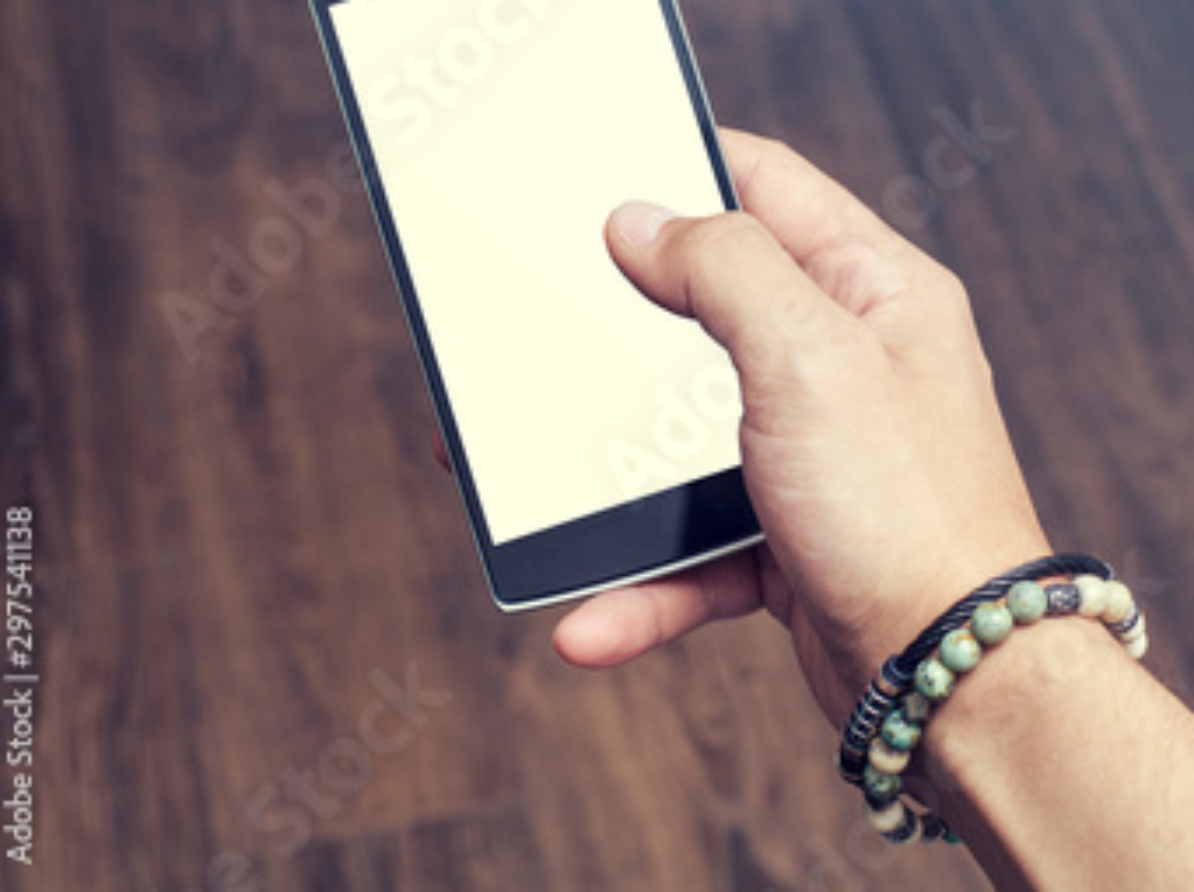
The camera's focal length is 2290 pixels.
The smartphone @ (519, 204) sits 50.3 cm from the camera.
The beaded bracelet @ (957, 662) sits 42.7 cm from the camera.
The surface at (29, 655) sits 56.9 cm from the camera.
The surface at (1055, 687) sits 42.8 cm from the camera.
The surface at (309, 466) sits 59.6 cm from the camera.
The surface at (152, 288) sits 60.9 cm from the camera.
